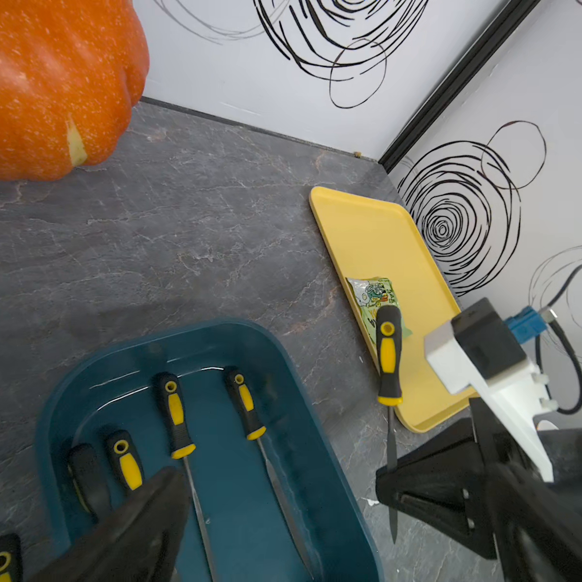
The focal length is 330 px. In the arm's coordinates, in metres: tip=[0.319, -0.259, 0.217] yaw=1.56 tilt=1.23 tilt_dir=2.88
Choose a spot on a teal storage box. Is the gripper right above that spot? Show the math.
Teal storage box: pixel (100, 401)
Spot straight below the gripper: (163, 534)
Offset right in the image ≈ -0.069 m
Offset up in the image ≈ 0.071 m
Image right, in the arm's axes = (cos(yaw), sin(yaw)) = (cos(1.56), sin(1.56)) = (0.011, 1.000)
Image up, in the arm's axes = (-sin(yaw), cos(yaw)) = (-1.000, 0.011)
Move = offset right * image right + offset up * image up = -0.069 * (0.011, 1.000) + 0.071 * (-1.000, 0.011) = (-0.072, -0.068) m
Goal = tip + move = (0.319, -0.259) + (-0.072, -0.068) = (0.247, -0.327) m
Length of the move = sqrt((-0.072)^2 + (-0.068)^2) = 0.099 m
Lined up (within 0.02 m)? 0.099 >= 0.02, so no
